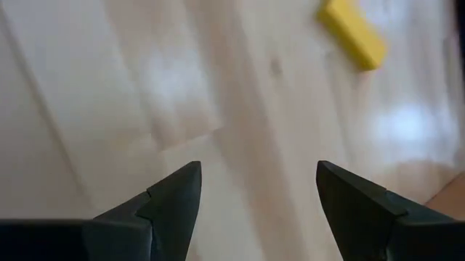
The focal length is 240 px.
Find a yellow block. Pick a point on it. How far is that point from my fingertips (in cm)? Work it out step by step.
Where the fingertips would meet: pixel (258, 172), depth ≈ 10.9 cm
Yellow block: pixel (352, 32), depth ≈ 19.9 cm
Forward = object depth - fingertip depth = 19.9 - 10.9 = 9.0 cm
Right of the fingertips ≈ 8.9 cm
Down from the fingertips ≈ -10.3 cm
Straight-line distance = sqrt(forward^2 + right^2 + down^2) = sqrt(9.0^2 + 8.9^2 + (-10.3)^2) = 16.3 cm
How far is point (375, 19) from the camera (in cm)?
23.4
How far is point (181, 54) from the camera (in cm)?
14.7
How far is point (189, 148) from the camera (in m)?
0.150
